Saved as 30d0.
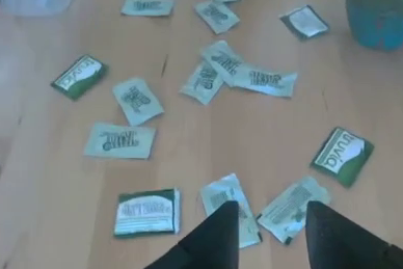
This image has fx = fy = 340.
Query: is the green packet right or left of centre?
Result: Right.
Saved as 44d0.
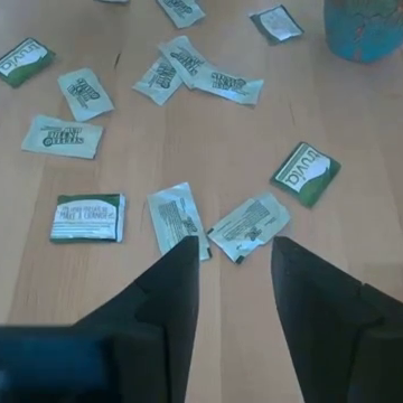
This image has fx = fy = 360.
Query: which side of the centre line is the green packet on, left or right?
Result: Right.
